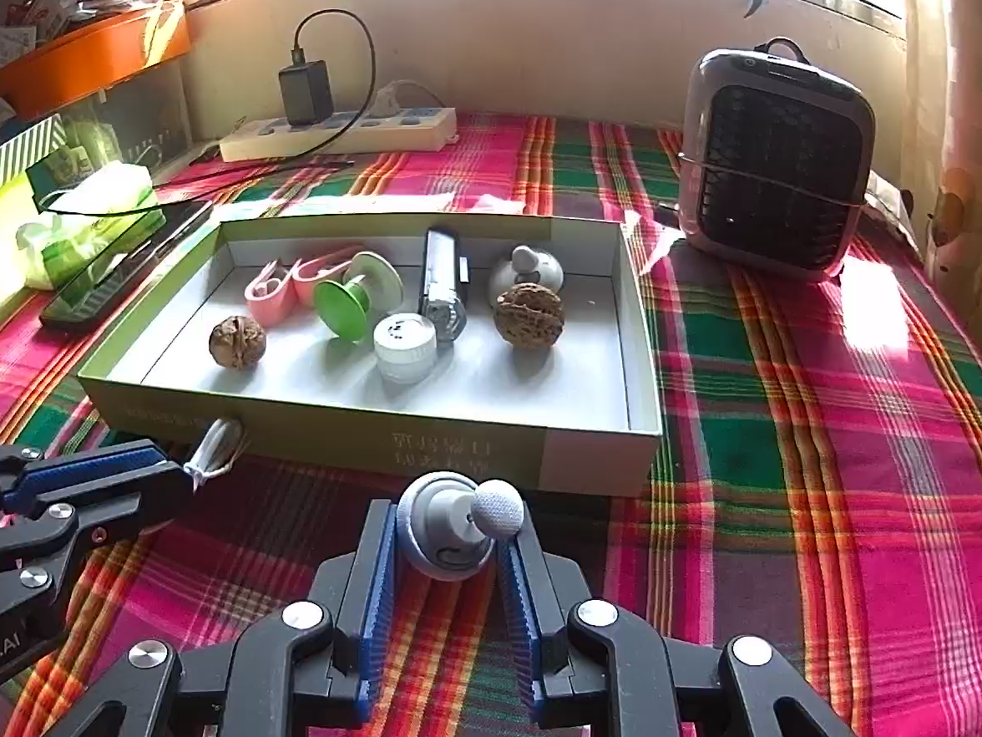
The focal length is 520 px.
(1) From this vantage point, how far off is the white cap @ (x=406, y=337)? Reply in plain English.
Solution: From the lens, the white cap @ (x=406, y=337) is about 21.7 cm away.
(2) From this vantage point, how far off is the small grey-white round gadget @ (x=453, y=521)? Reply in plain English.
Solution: From the lens, the small grey-white round gadget @ (x=453, y=521) is about 10.9 cm away.
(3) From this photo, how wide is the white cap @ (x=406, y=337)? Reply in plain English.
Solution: The white cap @ (x=406, y=337) measures 2.6 cm across.
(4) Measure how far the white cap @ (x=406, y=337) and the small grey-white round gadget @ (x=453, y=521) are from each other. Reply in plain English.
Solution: The actual distance between the white cap @ (x=406, y=337) and the small grey-white round gadget @ (x=453, y=521) is close to 12.1 cm.
